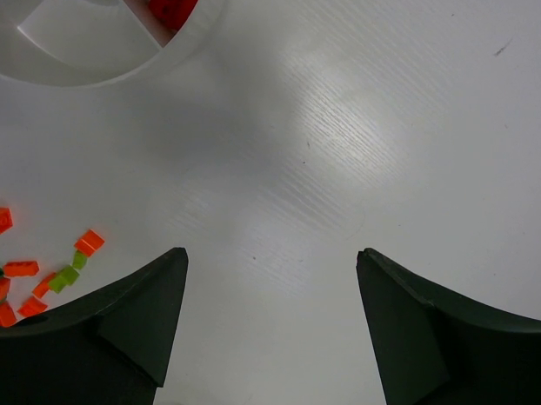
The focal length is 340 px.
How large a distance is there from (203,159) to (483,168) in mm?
224

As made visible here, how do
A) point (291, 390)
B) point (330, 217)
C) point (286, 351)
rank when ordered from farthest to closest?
point (291, 390), point (286, 351), point (330, 217)

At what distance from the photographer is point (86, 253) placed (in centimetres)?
28.3

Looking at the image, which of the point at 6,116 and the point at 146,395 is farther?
the point at 6,116

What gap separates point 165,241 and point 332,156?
0.505ft

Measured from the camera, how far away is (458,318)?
7.2 centimetres

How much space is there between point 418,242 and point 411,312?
0.743ft

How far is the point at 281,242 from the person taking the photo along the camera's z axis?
0.292 m

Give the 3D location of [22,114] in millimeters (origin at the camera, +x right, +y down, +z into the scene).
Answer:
(-178, -63, 246)

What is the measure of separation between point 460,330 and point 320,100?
0.681 feet

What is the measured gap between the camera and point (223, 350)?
0.337m

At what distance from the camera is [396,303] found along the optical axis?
0.337ft

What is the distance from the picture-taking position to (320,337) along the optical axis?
1.101 ft

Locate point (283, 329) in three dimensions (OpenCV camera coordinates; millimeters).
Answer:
(12, 123, 330)

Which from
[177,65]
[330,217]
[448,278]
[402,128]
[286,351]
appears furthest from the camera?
[286,351]

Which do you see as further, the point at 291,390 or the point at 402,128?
the point at 291,390

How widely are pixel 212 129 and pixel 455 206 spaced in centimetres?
21.0

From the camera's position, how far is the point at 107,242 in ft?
0.942

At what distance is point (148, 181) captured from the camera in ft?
0.880

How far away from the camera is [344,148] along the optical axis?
0.263 m

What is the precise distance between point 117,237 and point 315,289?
0.178 meters

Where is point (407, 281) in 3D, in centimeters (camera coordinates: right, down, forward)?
(4.1, 2.4, 10.2)
